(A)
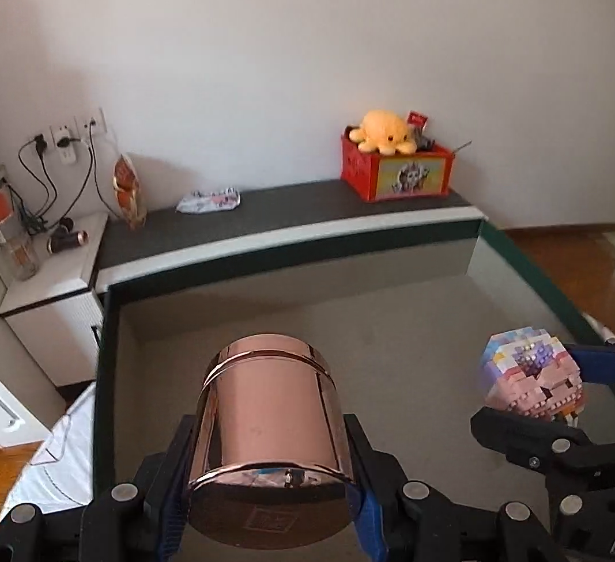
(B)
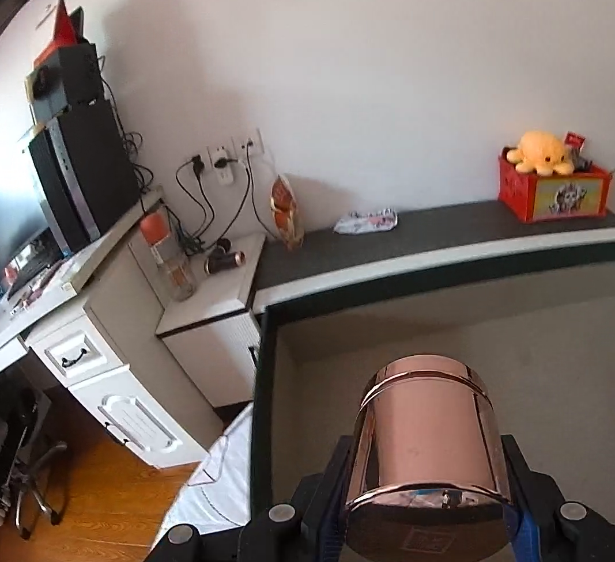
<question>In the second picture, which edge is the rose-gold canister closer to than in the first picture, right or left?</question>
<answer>Right</answer>
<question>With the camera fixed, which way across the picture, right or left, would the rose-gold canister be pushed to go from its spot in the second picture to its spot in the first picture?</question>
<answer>Left</answer>
